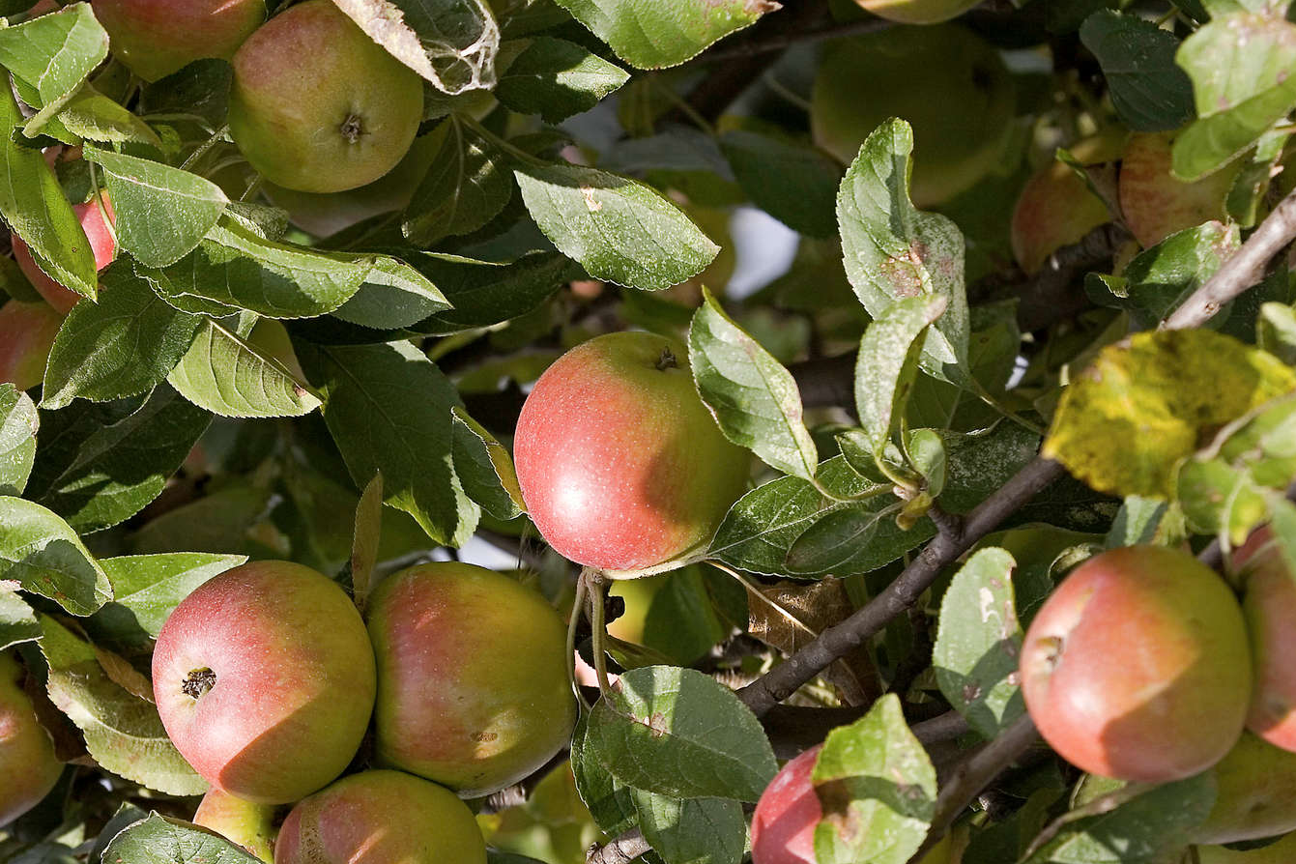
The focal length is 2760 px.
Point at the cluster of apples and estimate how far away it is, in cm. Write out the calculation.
Position in the image: (358, 686)
Edge pixels: (158, 654), (520, 779)
Size in the image = √((520 - 158)² + (779 - 654)²) = 383 px
Physical size ≈ 12.3 cm
Distance = focal length · physical size / size in the image = 2760 · 12.3 / 383 = 88.6 cm
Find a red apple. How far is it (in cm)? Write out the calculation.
Position in the image: (624, 457)
Edge pixels: (582, 343), (666, 563)
Size in the image = √((666 - 582)² + (563 - 343)²) = 235 px
Physical size ≈ 7.5 cm
Distance = focal length · physical size / size in the image = 2760 · 7.5 / 235 = 88.1 cm
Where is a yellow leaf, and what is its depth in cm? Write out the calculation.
Position in the image: (1158, 406)
Edge pixels: (1051, 454), (1274, 358)
Size in the image = √((1274 - 1051)² + (454 - 358)²) = 243 px
Physical size ≈ 6.4 cm
Distance = focal length · physical size / size in the image = 2760 · 6.4 / 243 = 72.7 cm
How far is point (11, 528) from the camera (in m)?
0.892
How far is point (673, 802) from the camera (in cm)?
83.2
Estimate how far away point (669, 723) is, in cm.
83.0
